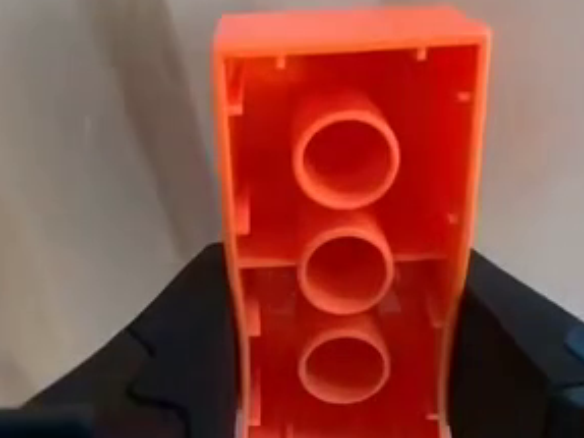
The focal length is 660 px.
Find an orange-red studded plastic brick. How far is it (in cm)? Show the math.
Pixel: (346, 86)
Opposite edges: (225, 237), (471, 232)
Size in pixels = sqrt((471 - 225)^2 + (237 - 232)^2) = 246 px
Physical size: about 3.1 cm
Depth = focal length * physical size / size in pixels = 660 * 3.1 / 246 = 8.3 cm
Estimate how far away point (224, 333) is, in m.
0.085
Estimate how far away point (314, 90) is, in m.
0.084
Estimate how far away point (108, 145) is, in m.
0.128
